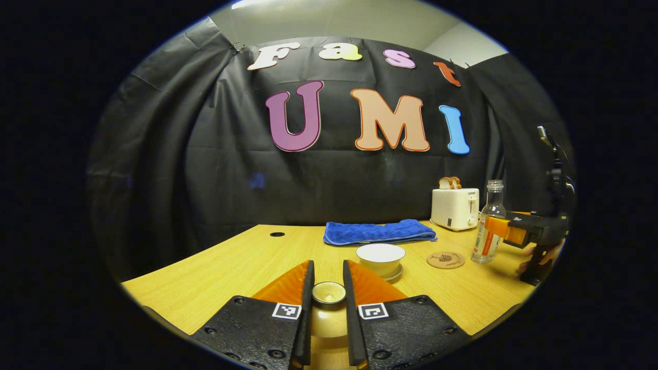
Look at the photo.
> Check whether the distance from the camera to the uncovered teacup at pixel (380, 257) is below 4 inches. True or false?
false
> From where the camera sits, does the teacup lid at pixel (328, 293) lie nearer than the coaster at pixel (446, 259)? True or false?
true
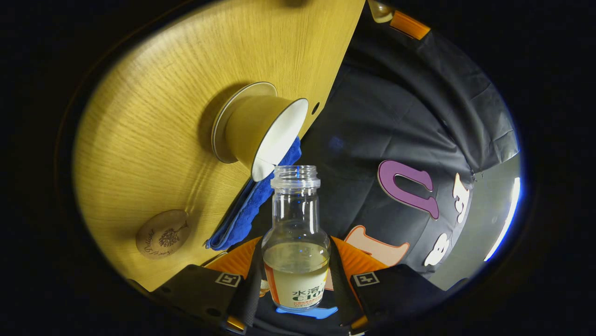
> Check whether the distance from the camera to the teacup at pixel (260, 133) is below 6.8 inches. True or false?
true
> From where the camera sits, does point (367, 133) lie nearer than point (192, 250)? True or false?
false
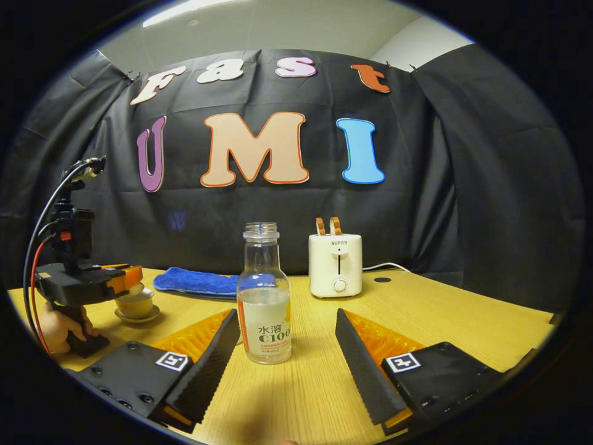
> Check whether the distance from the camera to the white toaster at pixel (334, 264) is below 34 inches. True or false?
true
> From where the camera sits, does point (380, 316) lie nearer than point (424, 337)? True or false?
false
